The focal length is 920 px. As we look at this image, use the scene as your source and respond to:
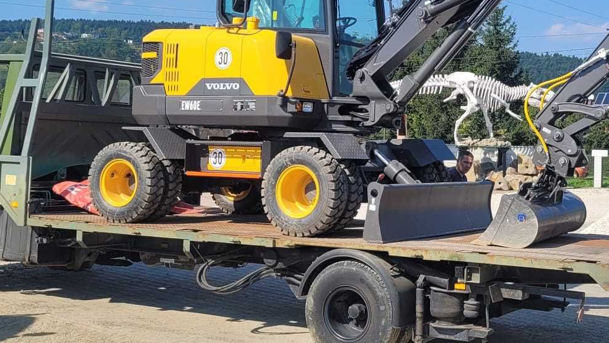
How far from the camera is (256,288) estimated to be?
37.4 feet

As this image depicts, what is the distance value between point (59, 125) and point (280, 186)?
354 centimetres

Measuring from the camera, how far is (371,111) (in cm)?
870

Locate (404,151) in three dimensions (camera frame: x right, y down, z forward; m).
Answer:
(1.00, -0.20, 9.18)

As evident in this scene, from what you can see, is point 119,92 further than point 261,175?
Yes

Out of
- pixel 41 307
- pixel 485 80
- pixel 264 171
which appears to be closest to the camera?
pixel 264 171

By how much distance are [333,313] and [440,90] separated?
87.3ft

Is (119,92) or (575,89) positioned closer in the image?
(575,89)

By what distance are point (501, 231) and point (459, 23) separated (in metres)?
2.29

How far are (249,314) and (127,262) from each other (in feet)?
4.90

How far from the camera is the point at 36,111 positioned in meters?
10.0

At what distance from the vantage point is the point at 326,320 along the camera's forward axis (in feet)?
25.0

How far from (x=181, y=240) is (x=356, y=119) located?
1968mm

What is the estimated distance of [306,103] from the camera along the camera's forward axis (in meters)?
8.41

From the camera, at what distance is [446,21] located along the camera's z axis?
853 centimetres

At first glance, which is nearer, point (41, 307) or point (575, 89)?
point (575, 89)

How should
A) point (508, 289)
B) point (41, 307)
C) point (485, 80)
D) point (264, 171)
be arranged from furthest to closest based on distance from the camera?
point (485, 80), point (41, 307), point (264, 171), point (508, 289)

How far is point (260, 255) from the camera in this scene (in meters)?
8.32

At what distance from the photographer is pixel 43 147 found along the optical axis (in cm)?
1047

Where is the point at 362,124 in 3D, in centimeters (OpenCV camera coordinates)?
(55, -45, 880)

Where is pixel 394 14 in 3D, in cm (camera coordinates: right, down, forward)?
(88, -152, 887)

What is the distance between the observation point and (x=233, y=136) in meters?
9.05

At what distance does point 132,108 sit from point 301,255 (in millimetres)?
2741
